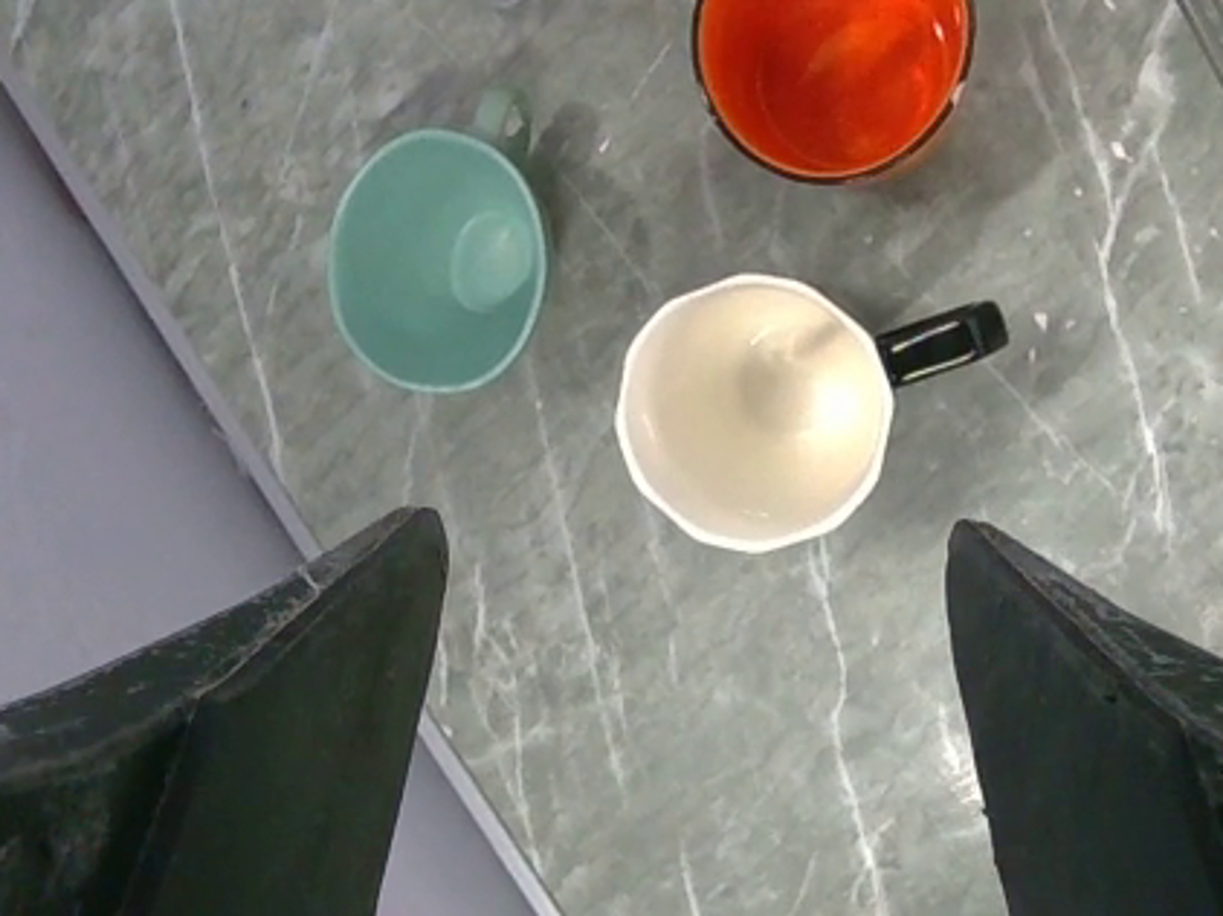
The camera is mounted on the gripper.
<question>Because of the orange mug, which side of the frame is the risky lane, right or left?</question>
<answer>Right.</answer>
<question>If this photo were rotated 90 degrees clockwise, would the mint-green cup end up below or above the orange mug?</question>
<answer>Above.</answer>
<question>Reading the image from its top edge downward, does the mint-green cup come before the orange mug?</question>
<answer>No.</answer>
